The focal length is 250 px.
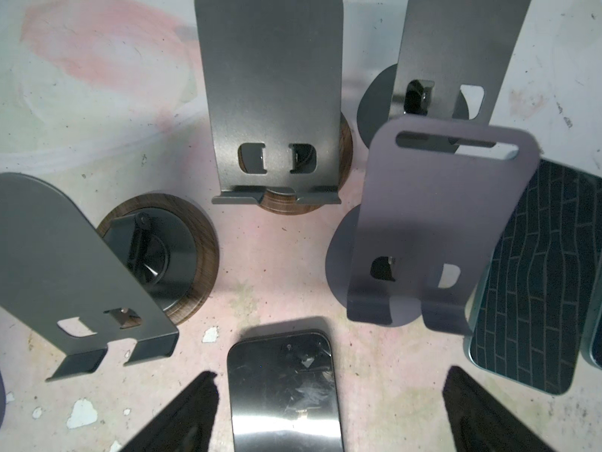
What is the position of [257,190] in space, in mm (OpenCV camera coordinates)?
(-24, -19, 151)

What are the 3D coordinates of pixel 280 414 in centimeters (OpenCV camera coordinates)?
(-1.3, 11.8, 16.8)

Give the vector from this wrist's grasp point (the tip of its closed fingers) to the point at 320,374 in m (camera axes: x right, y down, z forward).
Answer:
(0.004, 0.039, 0.074)

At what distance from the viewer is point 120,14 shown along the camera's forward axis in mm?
235

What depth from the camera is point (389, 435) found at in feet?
0.536

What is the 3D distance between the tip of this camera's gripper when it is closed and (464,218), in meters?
0.081

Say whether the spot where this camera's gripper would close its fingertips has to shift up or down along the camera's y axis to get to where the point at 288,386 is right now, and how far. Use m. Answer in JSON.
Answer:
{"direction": "down", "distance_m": 0.046}

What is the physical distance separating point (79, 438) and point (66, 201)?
0.176m

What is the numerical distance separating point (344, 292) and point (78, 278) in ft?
0.480

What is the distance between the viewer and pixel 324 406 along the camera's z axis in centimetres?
16.4

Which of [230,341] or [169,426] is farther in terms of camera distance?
[230,341]

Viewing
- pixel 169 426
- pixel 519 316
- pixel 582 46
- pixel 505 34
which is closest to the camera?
pixel 169 426

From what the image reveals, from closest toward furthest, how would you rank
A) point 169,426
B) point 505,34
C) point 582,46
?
1. point 169,426
2. point 505,34
3. point 582,46

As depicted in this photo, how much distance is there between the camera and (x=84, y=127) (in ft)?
0.731

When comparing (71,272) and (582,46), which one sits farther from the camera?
(582,46)

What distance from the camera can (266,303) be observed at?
18.6cm

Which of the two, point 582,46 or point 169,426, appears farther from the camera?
point 582,46

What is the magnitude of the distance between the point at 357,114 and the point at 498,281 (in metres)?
0.154

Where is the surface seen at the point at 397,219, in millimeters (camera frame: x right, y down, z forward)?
(40, -2, 102)

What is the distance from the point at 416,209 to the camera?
9.9cm

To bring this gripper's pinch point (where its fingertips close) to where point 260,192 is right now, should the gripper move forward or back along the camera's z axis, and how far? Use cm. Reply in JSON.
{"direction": "forward", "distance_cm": 5.7}

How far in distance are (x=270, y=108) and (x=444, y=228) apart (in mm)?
100

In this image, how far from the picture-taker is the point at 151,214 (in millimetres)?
193

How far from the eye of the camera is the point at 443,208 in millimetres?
96

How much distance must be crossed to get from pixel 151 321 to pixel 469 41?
21.6 cm

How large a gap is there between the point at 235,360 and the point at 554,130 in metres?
0.286

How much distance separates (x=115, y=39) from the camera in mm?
232
